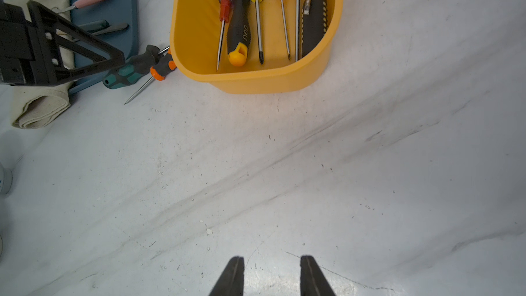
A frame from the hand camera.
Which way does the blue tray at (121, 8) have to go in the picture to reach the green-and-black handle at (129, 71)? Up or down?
Down
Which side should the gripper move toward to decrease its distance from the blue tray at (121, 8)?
Left
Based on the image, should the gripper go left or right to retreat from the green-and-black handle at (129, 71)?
Right
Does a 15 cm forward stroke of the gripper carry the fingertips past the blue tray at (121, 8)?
No
